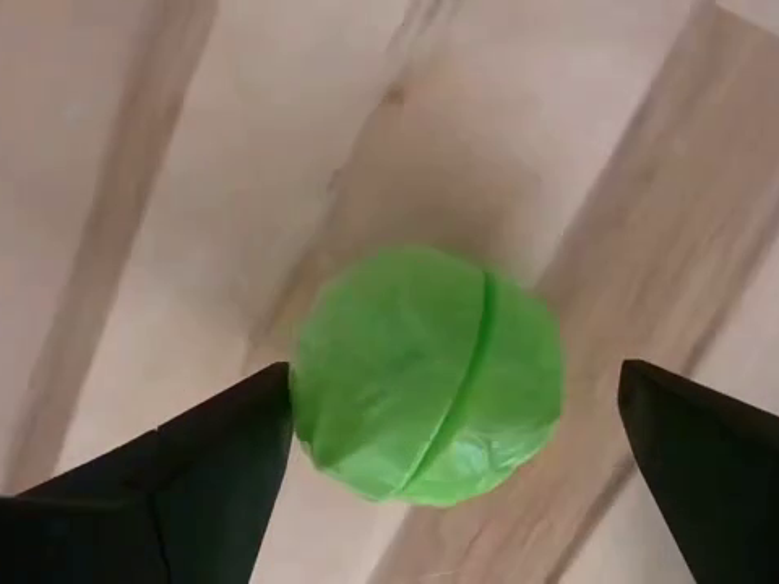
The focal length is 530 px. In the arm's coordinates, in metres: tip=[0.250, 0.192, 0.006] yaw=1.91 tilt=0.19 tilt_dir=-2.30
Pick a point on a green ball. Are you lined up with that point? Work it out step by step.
Green ball: pixel (429, 373)
Where the gripper would land: (464, 381)
Gap right in the picture ≈ -0.007 m
Gap up in the picture ≈ 0.008 m
Picture right, in the arm's axes = (cos(yaw), sin(yaw)) = (cos(1.91), sin(1.91)) = (-0.333, 0.943)
Picture up, in the arm's axes = (-sin(yaw), cos(yaw)) = (-0.943, -0.333)
Move = gap right × picture right + gap up × picture up = -0.007 × (-0.333, 0.943) + 0.008 × (-0.943, -0.333) = (-0.005, -0.009) m
Target = tip + move = (0.250, 0.192) + (-0.005, -0.009) = (0.245, 0.183) m
Distance to move = √((-0.005)² + (-0.009)²) = 0.010 m
Lined up (within 0.02 m)? 0.010 < 0.02, so yes
